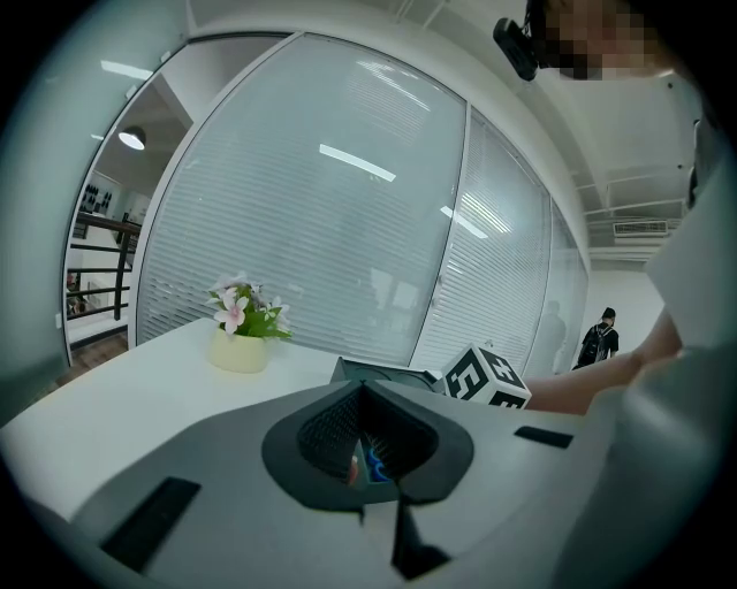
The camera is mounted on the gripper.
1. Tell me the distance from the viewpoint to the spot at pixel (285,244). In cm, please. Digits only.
50.1
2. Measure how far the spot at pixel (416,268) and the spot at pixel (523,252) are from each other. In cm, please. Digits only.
85.1
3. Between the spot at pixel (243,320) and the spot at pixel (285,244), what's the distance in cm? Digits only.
31.0
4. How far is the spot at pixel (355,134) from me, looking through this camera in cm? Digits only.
51.7
